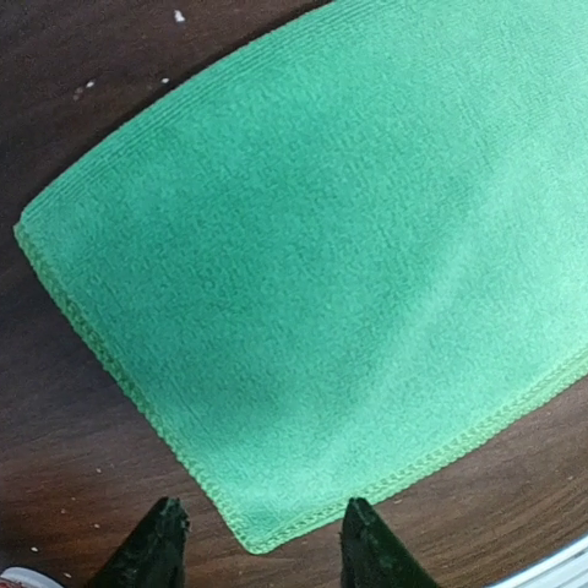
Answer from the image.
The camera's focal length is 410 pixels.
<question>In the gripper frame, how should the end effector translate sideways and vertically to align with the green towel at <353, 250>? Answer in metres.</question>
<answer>0.026 m right and 0.053 m up</answer>
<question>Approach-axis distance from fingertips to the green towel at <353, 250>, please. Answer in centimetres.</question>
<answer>roughly 5.0 cm</answer>
